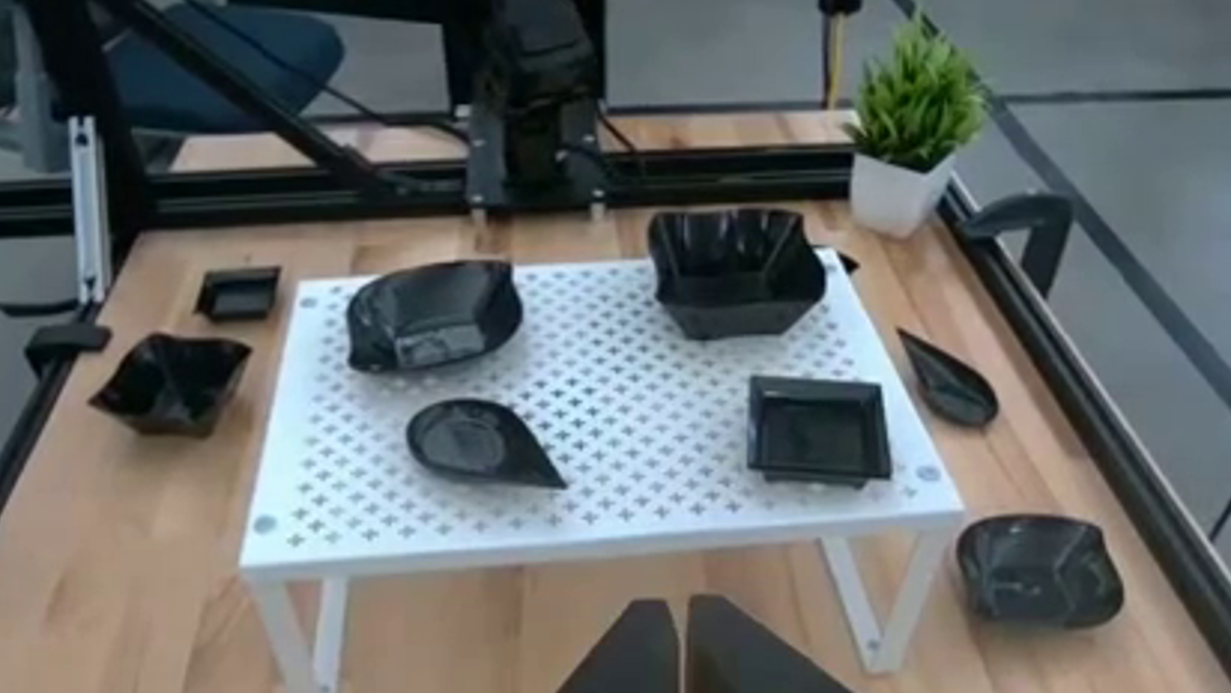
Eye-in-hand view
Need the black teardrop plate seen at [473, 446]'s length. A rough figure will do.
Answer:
It comes to about 62 mm.
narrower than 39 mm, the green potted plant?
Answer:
Nope.
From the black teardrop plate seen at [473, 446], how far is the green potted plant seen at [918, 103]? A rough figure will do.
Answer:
My estimate is 526 mm.
